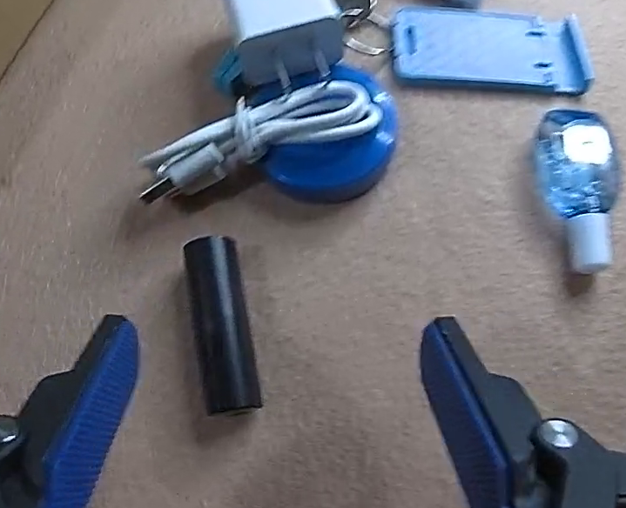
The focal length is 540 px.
does point (147, 35) exceed 12 centimetres in distance from the camera
yes

does point (618, 494) exceed 3 centimetres in distance from the camera
yes

does point (492, 491) exceed 10 centimetres in distance from the camera
no

does point (468, 289) exceed 29 centimetres in distance from the camera
no

does point (175, 103) exceed 10 centimetres in distance from the camera
yes

does point (520, 163) exceed 42 centimetres in distance from the camera
no

